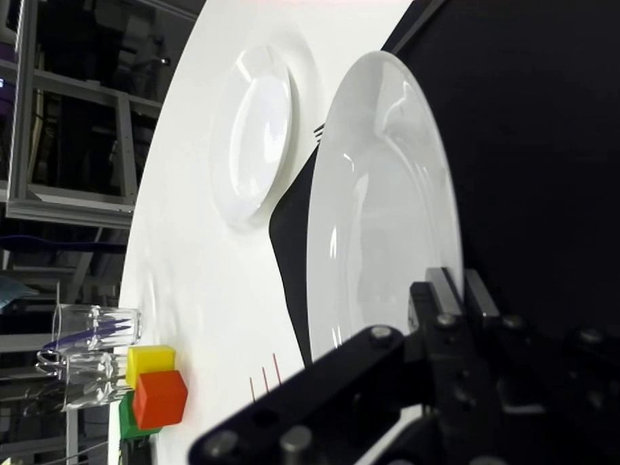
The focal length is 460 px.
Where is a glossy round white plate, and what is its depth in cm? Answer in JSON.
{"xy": [250, 134], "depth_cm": 50.7}
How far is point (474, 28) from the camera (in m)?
0.281
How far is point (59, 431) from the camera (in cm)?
378.5
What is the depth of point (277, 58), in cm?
45.5
